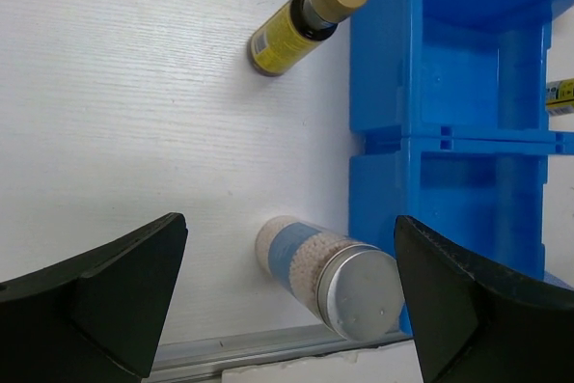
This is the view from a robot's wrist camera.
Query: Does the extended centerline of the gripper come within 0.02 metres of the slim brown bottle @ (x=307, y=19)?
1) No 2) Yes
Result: 2)
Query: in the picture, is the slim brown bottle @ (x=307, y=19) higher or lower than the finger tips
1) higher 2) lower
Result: 1)
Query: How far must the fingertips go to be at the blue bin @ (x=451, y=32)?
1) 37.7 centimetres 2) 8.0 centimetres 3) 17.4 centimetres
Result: 1)
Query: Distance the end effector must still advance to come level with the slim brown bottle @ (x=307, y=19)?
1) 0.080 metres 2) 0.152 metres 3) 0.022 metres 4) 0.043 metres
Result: 2)
